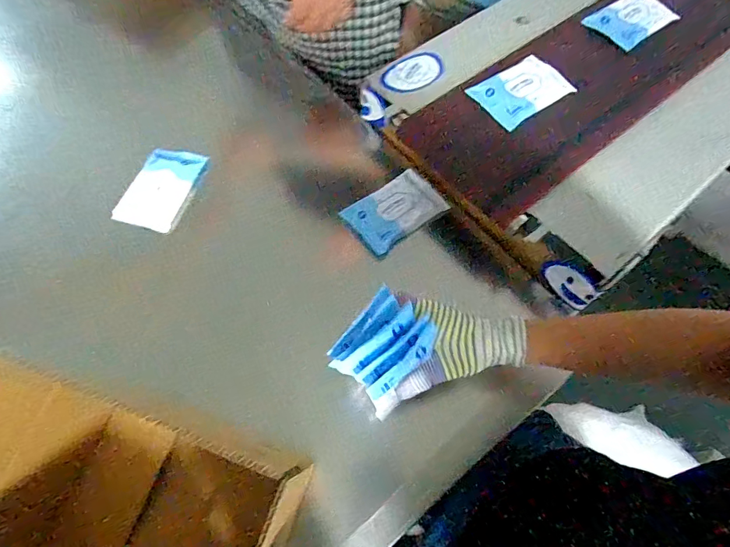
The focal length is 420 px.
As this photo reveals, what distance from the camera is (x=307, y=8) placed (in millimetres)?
640

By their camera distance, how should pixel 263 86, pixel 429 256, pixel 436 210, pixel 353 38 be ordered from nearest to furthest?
pixel 436 210 → pixel 429 256 → pixel 353 38 → pixel 263 86

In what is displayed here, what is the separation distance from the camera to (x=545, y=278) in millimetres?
566

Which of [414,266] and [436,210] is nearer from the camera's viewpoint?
[436,210]

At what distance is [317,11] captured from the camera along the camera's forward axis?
64.6 centimetres

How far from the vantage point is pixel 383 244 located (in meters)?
0.574

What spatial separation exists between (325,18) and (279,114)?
33.0 centimetres

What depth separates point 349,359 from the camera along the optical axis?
391 millimetres

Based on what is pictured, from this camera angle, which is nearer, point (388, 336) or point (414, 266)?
point (388, 336)

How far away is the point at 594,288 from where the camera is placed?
19.88 inches

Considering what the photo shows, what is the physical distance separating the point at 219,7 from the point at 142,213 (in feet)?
1.793

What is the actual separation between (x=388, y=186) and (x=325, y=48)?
325 mm

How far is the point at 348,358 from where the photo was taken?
391 millimetres

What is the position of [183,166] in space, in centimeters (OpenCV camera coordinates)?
(-27.9, -16.5, 65.3)

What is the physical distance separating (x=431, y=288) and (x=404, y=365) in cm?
30.0

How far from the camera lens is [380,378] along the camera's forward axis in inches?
15.12

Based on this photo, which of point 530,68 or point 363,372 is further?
point 530,68

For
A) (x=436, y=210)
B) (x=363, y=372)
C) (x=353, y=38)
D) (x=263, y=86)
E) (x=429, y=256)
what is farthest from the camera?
(x=263, y=86)

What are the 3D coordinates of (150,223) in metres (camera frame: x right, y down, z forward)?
(-0.308, -0.072, 0.609)

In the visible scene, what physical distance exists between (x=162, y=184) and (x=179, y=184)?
2.5cm

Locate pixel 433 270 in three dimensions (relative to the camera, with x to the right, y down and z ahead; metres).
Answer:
(0.110, -0.004, 0.678)

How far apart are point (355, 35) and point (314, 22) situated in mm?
104

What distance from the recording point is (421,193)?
62.5 centimetres
